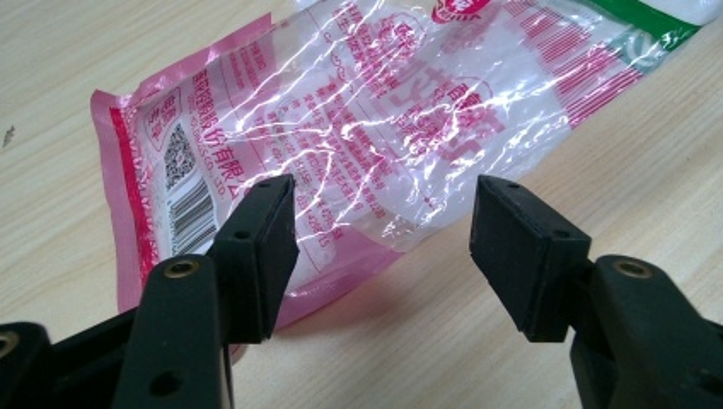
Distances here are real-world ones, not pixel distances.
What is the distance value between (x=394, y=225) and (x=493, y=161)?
40 mm

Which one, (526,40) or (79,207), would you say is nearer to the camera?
(526,40)

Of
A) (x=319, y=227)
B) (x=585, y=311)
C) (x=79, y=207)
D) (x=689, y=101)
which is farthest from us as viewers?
(x=79, y=207)

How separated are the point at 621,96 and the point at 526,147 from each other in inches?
3.03

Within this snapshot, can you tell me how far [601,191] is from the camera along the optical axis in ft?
0.479

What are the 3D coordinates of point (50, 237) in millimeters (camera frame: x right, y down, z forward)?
(-152, 16, 180)

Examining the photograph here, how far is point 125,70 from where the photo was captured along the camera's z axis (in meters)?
0.231

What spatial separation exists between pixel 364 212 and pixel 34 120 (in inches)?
8.92

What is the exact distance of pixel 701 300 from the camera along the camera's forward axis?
0.124m

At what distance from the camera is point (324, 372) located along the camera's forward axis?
0.132m

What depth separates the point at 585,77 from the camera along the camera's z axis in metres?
0.121

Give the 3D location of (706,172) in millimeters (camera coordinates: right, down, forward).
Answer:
(133, -12, 141)

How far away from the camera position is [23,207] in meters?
0.192

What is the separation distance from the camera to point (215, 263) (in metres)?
0.072

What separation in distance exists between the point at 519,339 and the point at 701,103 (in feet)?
0.425

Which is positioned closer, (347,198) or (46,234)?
(347,198)

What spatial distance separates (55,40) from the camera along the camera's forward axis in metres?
0.260
